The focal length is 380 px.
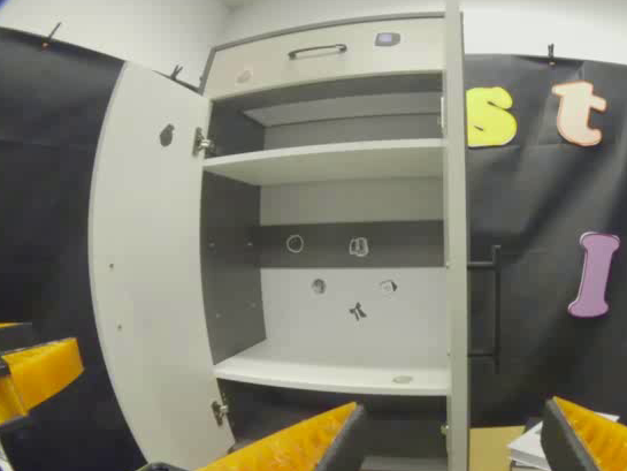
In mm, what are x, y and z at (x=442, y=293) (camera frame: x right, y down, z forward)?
(296, 152, 804)

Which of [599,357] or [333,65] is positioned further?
[599,357]

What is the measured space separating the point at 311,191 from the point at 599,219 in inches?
34.49

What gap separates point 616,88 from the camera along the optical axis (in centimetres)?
84.9

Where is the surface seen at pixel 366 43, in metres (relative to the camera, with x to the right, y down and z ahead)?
(0.064, -0.411, 0.607)

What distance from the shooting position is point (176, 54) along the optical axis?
1.456 metres

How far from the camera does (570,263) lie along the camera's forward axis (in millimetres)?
916

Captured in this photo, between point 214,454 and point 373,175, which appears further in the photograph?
point 373,175

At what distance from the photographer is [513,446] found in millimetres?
588

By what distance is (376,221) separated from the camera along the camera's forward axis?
876 millimetres

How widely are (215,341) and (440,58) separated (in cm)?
74.4

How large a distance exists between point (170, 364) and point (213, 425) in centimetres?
18.5

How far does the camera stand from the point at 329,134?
0.918 m

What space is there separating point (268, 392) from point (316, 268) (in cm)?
39.7

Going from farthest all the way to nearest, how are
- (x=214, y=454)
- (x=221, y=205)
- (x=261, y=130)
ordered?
1. (x=261, y=130)
2. (x=221, y=205)
3. (x=214, y=454)

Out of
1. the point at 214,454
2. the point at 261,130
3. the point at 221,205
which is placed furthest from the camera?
the point at 261,130

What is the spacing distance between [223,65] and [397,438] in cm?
96.9

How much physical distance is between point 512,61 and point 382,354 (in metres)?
1.159

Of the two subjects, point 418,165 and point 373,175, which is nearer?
point 418,165

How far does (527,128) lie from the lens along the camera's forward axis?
3.269ft

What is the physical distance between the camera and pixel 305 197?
37.29 inches

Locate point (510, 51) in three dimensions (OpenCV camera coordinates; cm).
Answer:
(62.8, -78.5, 103.7)

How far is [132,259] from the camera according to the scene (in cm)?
53.2
